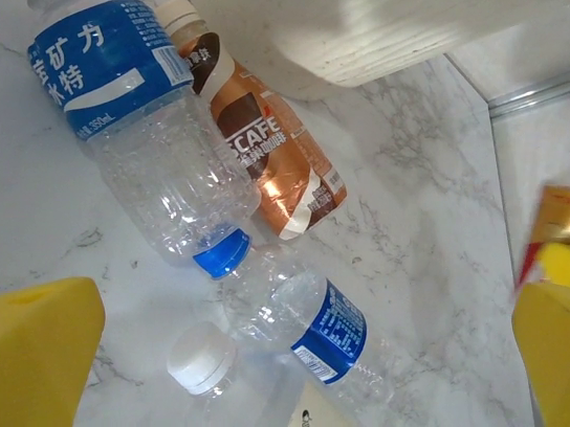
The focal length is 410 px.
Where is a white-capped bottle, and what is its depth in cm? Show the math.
Position in the image: (106, 61)
Edge pixels: (68, 122), (176, 52)
Size in pixels = sqrt((176 - 68)^2 + (122 - 52)^2) = 129 px
Actual size: about 5.9 cm
Depth = focal length * actual size / size in pixels = 410 * 5.9 / 129 = 18.8 cm
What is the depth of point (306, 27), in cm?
26.8
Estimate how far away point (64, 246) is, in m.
0.20
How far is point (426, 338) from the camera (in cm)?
41.7
